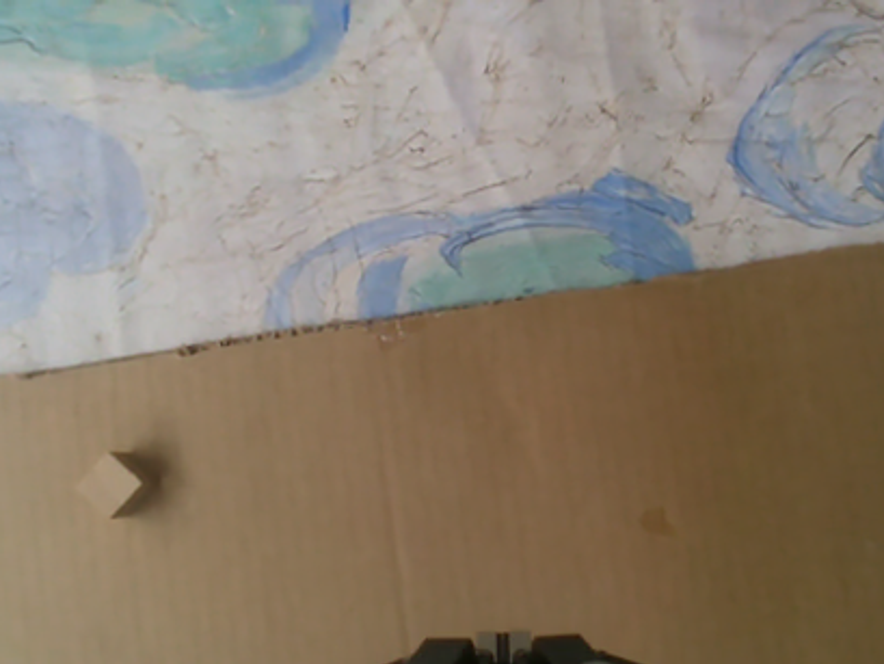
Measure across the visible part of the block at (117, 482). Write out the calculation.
True span ≈ 2.4 cm
Endpoints: (96, 461), (138, 504)
Apparent span = √((138 − 96)² + (504 − 461)²) = 60 px
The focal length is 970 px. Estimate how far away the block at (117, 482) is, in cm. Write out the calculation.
Distance = focal length × true span ÷ apparent span = 970 × 2.4 ÷ 60 = 38.8 cm
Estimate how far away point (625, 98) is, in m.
0.432
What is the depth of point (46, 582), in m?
0.419
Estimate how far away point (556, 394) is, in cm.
42.2
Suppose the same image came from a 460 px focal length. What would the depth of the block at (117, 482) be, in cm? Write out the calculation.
Distance = focal length × true span ÷ apparent span = 460 × 2.4 ÷ 60 = 18.4 cm
